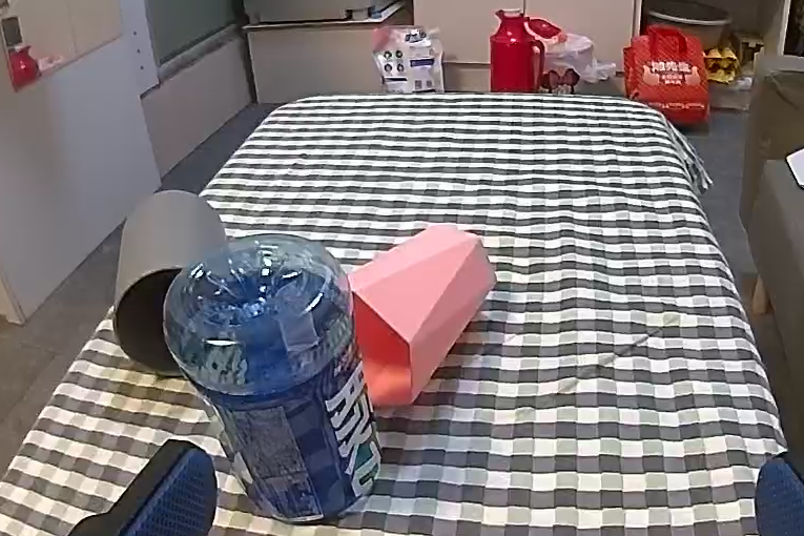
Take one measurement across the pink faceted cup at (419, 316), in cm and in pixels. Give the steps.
Physical size ≈ 6.0 cm
Edge pixels: (354, 271), (455, 341)
Size in the image = √((455 − 354)² + (341 − 271)²) = 123 px
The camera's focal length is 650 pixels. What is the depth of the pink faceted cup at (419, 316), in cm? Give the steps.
Depth = focal length × physical size ÷ size in the image = 650 × 6.0 ÷ 123 = 31.7 cm
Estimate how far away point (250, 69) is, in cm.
205.8
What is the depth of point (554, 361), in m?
0.339
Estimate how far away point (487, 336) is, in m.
0.358
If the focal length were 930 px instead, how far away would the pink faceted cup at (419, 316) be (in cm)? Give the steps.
Depth = focal length × physical size ÷ size in the image = 930 × 6.0 ÷ 123 = 45.4 cm
